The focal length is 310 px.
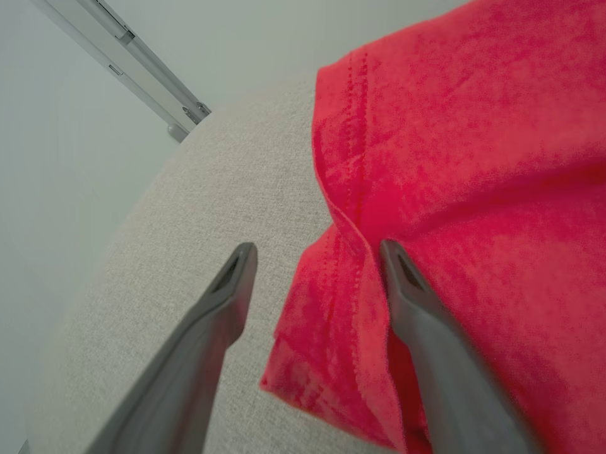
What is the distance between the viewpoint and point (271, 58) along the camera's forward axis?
733 mm

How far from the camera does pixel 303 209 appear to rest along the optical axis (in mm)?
210

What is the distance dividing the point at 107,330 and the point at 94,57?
34.98 inches

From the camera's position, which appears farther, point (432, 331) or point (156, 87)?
point (156, 87)

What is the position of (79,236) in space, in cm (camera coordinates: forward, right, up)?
(83.1, -59.8, -2.6)

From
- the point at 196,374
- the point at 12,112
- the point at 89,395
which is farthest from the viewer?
the point at 12,112

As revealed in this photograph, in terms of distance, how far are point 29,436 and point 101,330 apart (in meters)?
0.116

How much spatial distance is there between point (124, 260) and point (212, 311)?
31.4 cm

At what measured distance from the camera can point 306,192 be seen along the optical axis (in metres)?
0.218

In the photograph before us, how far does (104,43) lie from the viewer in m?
0.842

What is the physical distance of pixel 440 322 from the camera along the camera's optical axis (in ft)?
0.241

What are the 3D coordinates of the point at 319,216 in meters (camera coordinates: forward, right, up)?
(0.197, 0.011, 0.007)

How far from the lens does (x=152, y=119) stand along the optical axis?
0.965m

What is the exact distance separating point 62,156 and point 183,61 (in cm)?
41.7

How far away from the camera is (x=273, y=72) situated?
771 millimetres

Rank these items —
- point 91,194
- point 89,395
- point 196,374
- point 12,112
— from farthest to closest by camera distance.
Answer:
point 91,194 → point 12,112 → point 89,395 → point 196,374

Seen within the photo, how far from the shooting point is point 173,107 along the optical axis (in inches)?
39.63

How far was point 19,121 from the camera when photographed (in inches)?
28.64

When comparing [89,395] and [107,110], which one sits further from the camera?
[107,110]

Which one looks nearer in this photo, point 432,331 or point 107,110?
point 432,331

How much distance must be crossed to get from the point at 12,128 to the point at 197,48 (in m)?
0.479

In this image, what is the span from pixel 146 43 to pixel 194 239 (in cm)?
89.2

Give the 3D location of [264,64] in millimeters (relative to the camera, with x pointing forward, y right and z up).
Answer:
(760, -94, 400)
